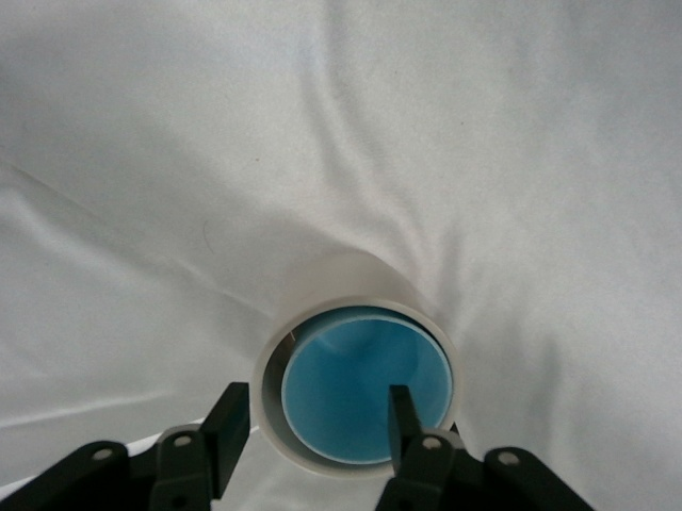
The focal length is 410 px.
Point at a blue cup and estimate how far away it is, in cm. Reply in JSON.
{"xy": [354, 351], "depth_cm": 25.2}
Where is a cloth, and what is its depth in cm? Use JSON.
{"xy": [195, 148], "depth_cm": 22.9}
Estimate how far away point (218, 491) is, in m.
0.12
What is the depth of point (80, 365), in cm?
26.3
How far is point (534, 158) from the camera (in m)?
0.24
